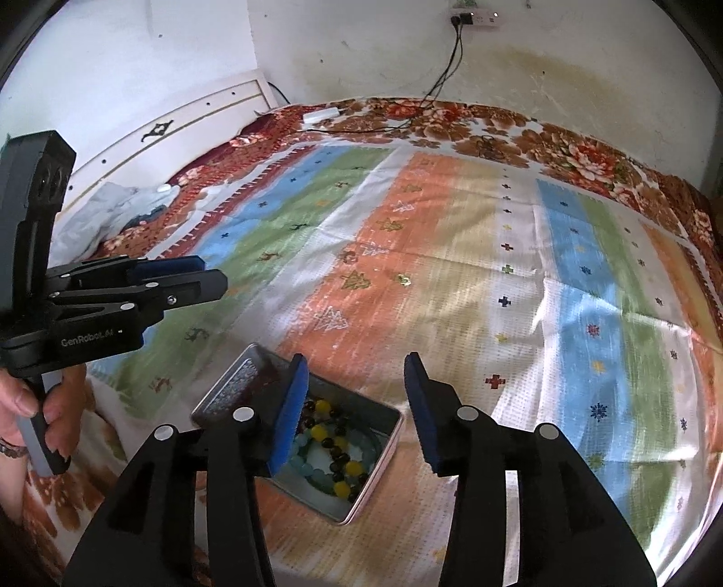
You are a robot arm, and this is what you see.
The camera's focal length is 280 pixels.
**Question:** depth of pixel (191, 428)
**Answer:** 22.1 cm.

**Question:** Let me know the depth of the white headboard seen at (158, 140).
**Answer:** 67.0 cm.

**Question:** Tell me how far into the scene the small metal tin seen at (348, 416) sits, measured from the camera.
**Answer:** 22.4 cm.

